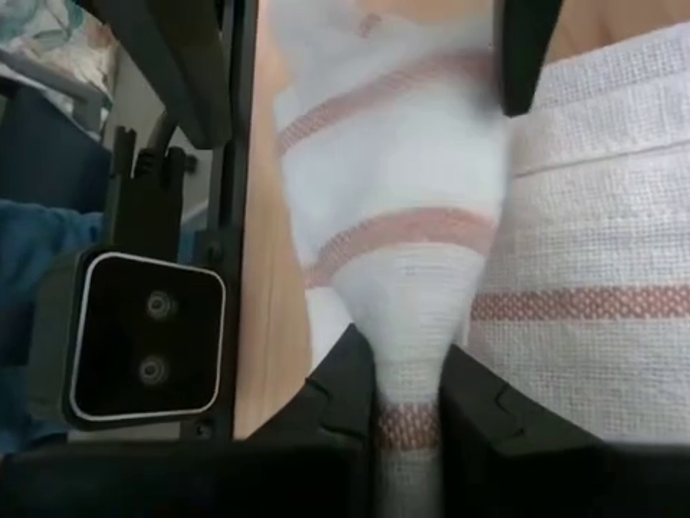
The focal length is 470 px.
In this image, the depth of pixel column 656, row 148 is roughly 0.092m.
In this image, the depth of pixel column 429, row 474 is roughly 0.076m.
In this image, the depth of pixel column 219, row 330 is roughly 0.148m.
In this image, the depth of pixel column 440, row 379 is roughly 0.079m.
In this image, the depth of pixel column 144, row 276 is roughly 0.130m.
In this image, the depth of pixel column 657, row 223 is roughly 0.090m.
